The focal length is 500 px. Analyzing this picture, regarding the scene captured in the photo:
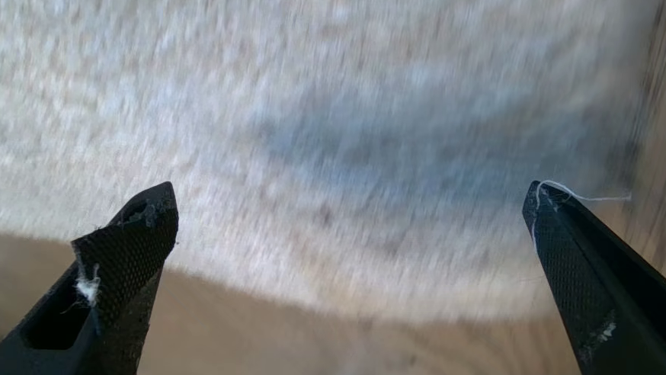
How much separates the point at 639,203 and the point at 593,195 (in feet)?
0.047

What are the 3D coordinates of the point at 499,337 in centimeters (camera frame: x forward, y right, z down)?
(27.8, 9.4, 8.5)

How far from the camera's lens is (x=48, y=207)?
27.0 cm

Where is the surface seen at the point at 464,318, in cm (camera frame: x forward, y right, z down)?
(26.7, 7.1, 7.2)

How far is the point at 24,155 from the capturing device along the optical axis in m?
0.227

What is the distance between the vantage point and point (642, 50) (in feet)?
0.398

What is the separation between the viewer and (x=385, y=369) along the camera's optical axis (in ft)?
1.235

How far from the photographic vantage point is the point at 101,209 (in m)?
0.254

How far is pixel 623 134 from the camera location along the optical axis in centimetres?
14.2

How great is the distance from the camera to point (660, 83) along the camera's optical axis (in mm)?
127

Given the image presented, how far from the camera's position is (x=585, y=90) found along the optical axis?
0.132m

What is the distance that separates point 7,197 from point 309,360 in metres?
0.258

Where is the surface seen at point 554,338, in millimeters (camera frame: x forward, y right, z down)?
(260, 117, 80)

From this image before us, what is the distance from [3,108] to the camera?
0.650ft

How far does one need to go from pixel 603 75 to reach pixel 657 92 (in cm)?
1.5
